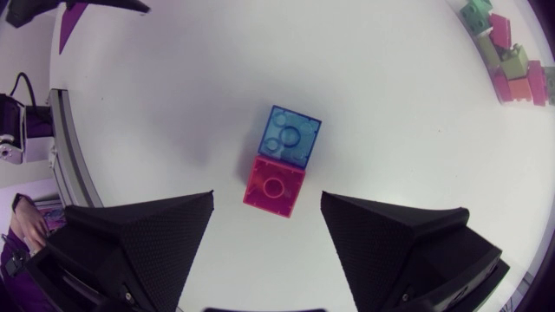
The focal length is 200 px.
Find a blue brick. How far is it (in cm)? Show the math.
Position in the image: (288, 141)
Endpoints: (281, 161), (297, 113)
Size in pixels = sqrt((297 - 281)^2 + (161 - 113)^2) = 51 px
Real size ≈ 3.0 cm
Distance = focal length * real size / size in pixels = 200 * 3.0 / 51 = 11.8 cm
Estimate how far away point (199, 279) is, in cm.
16.1
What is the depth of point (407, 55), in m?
0.116
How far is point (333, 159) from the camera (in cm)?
13.2
